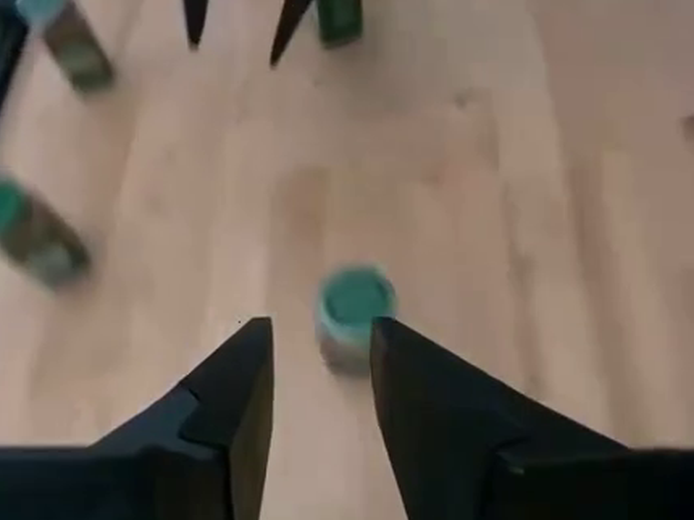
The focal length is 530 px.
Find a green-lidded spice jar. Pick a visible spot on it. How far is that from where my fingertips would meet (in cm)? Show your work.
Where the fingertips would meet: pixel (319, 349), depth ~ 11.0 cm
Green-lidded spice jar: pixel (45, 4), depth ~ 44.7 cm
Ahead = object depth - fingertip depth = 44.7 - 11.0 = 33.7 cm
Right of the fingertips ~ -20.3 cm
Down from the fingertips ~ -23.7 cm
Distance = sqrt(ahead**2 + right**2 + down**2) = sqrt(33.7**2 + (-20.3)**2 + (-23.7)**2) = 45.9 cm
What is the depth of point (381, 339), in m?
0.10
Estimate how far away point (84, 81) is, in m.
0.52
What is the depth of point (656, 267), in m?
0.37
